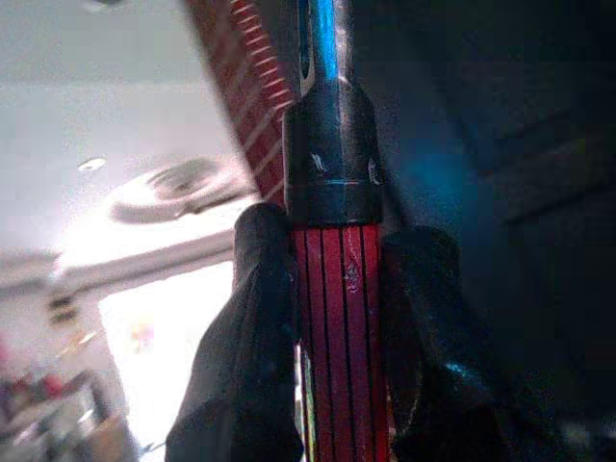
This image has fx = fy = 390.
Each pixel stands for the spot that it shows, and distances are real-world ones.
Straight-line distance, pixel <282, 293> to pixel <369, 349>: 1 inch.
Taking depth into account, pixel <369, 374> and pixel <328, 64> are 3 inches apart.
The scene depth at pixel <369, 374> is 3 inches.
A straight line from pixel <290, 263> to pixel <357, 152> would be 1 inch long.
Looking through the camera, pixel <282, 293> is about 3 inches away.
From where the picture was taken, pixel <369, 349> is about 3 inches away.
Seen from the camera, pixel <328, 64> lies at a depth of 3 inches.
